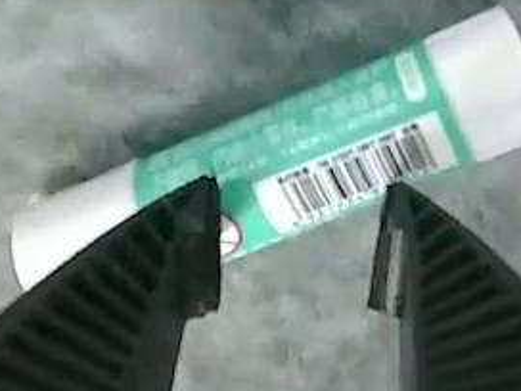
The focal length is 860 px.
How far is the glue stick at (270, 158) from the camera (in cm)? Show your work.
Actual span ≈ 1.8 cm
Edge pixels: (252, 114), (301, 231)
Span in pixels = √((301 − 252)² + (231 − 114)²) = 127 px
Distance from the camera = focal length × actual span / span in pixels = 860 × 1.8 / 127 = 12.2 cm
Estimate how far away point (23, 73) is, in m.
0.13
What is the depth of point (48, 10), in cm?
12.8
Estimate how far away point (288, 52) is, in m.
0.13
